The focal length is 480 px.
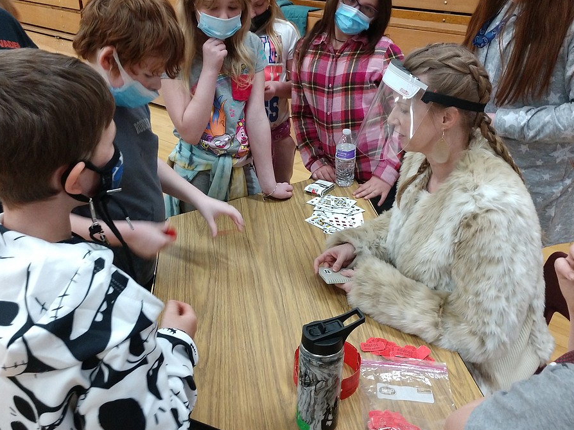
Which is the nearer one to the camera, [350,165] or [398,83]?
[398,83]

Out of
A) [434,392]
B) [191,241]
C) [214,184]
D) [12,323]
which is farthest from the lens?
[214,184]

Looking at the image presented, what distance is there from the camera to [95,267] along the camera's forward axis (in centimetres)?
74

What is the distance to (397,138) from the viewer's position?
1.56 meters

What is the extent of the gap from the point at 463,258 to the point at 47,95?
3.36 ft

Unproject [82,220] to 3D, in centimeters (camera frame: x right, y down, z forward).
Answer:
(-55, 1, 128)

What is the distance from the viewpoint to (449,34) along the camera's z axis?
367 cm

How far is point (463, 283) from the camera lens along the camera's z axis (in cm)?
125

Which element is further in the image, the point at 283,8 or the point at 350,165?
the point at 283,8

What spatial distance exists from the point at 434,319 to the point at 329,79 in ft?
4.39

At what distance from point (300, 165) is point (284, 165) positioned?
1.51 meters

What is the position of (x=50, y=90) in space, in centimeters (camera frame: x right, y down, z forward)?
(-38, -20, 76)

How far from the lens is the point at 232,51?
6.58ft

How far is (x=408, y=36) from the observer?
12.8ft

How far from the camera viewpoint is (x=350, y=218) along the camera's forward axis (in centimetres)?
186

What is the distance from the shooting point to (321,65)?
2.24 m

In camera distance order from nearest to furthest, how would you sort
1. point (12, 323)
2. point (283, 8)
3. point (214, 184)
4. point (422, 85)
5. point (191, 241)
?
1. point (12, 323)
2. point (422, 85)
3. point (191, 241)
4. point (214, 184)
5. point (283, 8)

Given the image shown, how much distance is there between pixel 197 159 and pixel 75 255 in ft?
4.41

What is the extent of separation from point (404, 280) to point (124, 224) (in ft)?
2.56

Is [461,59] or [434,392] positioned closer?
[434,392]

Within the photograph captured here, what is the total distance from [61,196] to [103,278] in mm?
200

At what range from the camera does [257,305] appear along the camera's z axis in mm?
1380

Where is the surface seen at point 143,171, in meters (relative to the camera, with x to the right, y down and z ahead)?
(-0.46, -0.14, 1.53)
